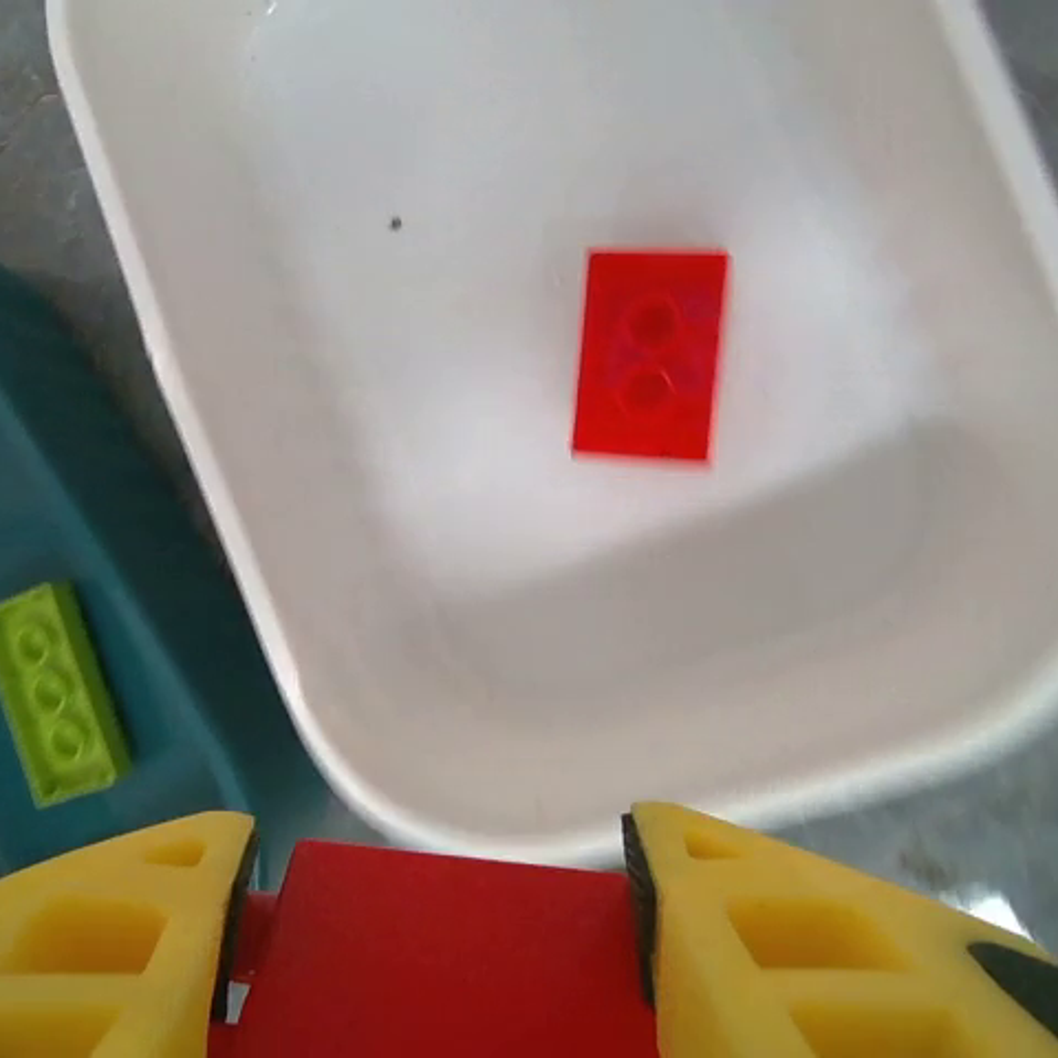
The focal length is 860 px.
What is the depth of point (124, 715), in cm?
27.3
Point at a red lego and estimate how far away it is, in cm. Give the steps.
Location: (653, 307)
Edges: (641, 454), (660, 252)
Apparent size = √((660 − 641)² + (454 − 252)²) = 203 px
Physical size ≈ 4.5 cm
Distance = focal length × physical size / apparent size = 860 × 4.5 / 203 = 19.1 cm
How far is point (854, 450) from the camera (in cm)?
20.3
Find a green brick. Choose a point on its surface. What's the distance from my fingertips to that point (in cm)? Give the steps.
Where the fingertips would meet: at (448, 845), depth ≈ 9.3 cm
Green brick: at (36, 649), depth ≈ 27.1 cm
Forward = object depth − fingertip depth = 27.1 − 9.3 = 17.8 cm
Right of the fingertips ≈ -13.0 cm
Down from the fingertips ≈ 0.5 cm
Total distance = √(forward² + right² + down²) = √(17.8² + (-13.0)² + 0.5²) = 22.0 cm
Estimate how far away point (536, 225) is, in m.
0.22
